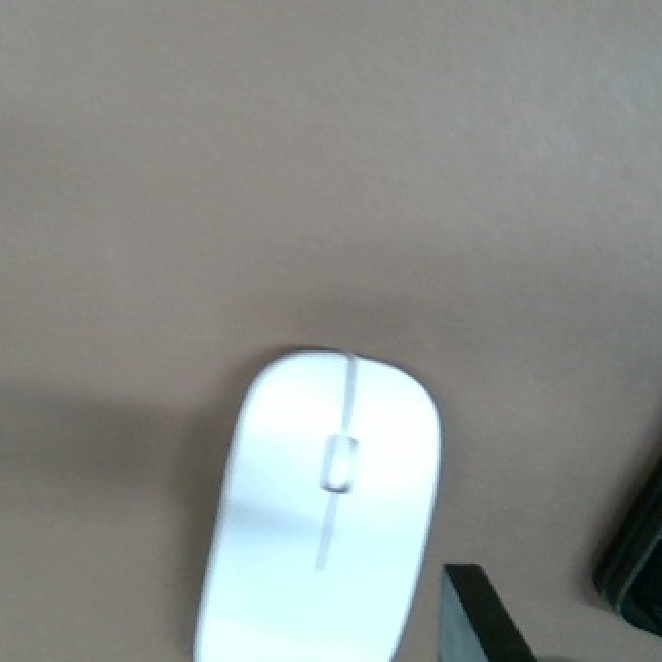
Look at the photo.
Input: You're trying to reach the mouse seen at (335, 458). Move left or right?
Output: right
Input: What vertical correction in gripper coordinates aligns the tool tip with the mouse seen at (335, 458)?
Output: up 0.8 in
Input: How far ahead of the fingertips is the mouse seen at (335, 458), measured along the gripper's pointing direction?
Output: approx. 1.7 in
